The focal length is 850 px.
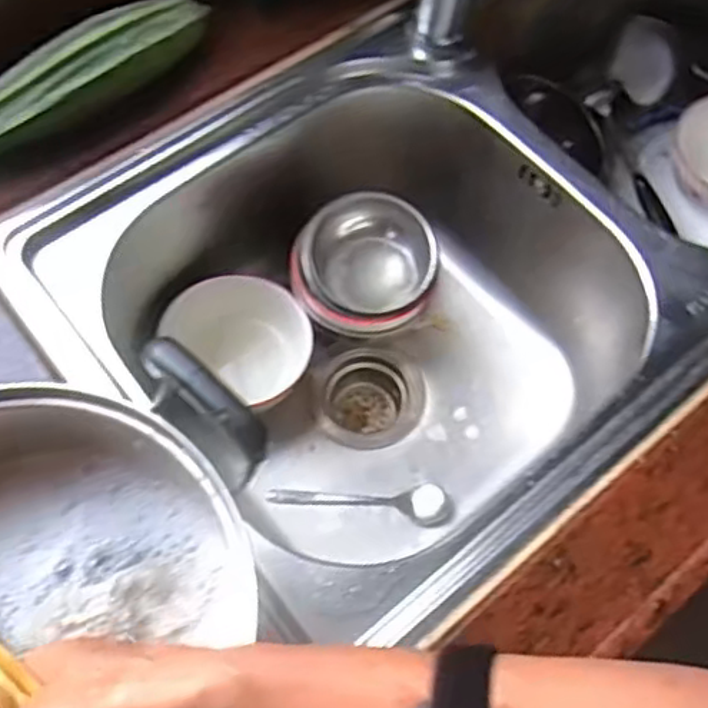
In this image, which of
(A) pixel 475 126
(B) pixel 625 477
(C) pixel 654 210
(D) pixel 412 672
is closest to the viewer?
(D) pixel 412 672

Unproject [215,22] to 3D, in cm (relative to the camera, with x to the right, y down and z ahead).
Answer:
(-11.6, -27.7, 69.6)

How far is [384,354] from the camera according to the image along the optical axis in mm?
811

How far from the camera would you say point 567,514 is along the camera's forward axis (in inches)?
21.07

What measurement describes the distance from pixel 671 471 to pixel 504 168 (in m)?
0.31

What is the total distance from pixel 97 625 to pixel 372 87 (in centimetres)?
49.7

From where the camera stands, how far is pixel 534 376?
79.5 centimetres

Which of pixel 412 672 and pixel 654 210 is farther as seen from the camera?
pixel 654 210

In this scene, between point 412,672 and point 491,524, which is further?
point 491,524

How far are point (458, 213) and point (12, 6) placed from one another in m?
0.41

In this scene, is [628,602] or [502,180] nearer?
[628,602]

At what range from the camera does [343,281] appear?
2.482ft

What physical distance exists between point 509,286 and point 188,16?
371 mm

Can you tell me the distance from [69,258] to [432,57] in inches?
14.06

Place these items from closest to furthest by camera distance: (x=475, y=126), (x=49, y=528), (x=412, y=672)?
(x=412, y=672) < (x=49, y=528) < (x=475, y=126)

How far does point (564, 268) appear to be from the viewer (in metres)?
0.76

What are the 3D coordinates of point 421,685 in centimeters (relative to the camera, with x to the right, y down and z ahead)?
(2.3, 11.2, 29.1)

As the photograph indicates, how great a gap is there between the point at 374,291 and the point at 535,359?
169mm

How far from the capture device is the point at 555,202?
701 millimetres

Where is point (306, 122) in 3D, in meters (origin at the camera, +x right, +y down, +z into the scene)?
(-0.043, -0.211, 0.763)

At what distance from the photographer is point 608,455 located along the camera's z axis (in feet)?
1.82

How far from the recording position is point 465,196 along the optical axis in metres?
0.77

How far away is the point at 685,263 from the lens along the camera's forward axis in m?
0.65
